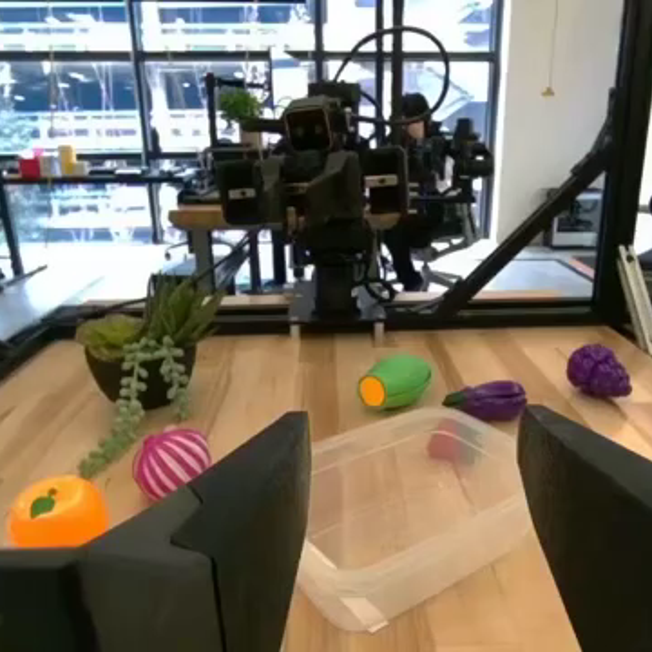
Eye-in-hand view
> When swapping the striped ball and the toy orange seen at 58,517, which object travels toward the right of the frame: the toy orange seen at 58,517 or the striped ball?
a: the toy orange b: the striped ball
a
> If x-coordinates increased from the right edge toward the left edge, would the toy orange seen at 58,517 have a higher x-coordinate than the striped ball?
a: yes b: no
a
